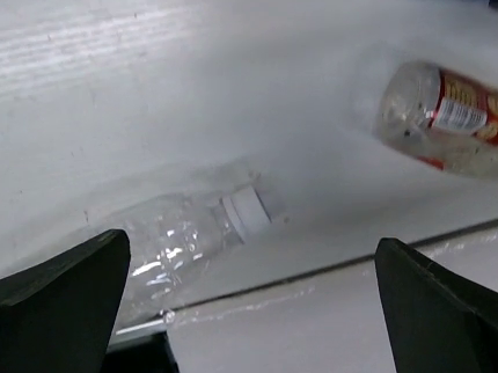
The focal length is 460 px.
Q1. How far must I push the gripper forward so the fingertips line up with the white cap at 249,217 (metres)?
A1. 0.083 m

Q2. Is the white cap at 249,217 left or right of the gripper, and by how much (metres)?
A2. 0.006 m left

